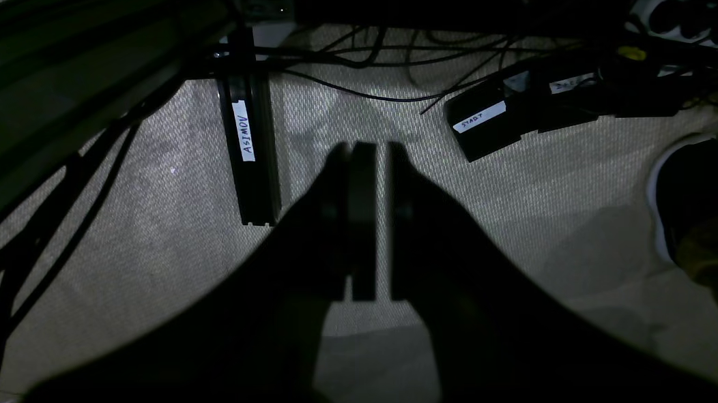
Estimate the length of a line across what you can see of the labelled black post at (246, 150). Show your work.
Actual size ≈ 7.2 cm
Edge pixels: (229, 152), (275, 147)
Size in pixels = √((275 − 229)² + (152 − 147)²) = 46 px
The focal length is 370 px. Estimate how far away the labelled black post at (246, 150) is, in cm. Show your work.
Depth = focal length × actual size ÷ size in pixels = 370 × 7.2 ÷ 46 = 57.9 cm
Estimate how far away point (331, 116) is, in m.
0.59
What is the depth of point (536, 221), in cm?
72.0
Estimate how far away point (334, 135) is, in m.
0.61
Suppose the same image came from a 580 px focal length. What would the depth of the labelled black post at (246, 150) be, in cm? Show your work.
Depth = focal length × actual size ÷ size in pixels = 580 × 7.2 ÷ 46 = 90.8 cm
